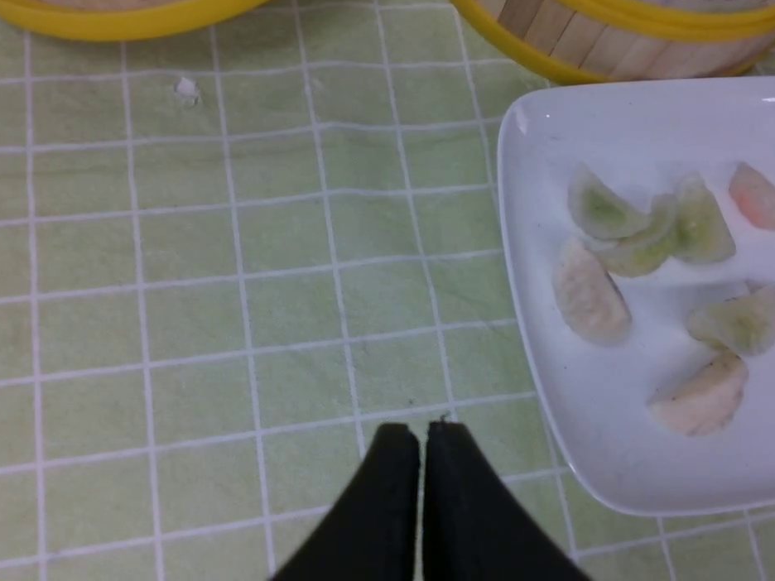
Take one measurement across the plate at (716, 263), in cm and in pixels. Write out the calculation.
True span ~ 24.4 cm
Opposite edges: (693, 80), (748, 506)
Span in the image = sqrt((748 - 693)**2 + (506 - 80)**2) = 430 px
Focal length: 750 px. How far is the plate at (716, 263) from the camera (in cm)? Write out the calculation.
Distance = focal length * true span / span in the image = 750 * 24.4 / 430 = 42.6 cm
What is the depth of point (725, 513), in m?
0.39
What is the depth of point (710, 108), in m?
0.45
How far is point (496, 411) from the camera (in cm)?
38.2
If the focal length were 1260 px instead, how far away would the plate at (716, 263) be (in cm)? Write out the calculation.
Distance = focal length * true span / span in the image = 1260 * 24.4 / 430 = 71.5 cm
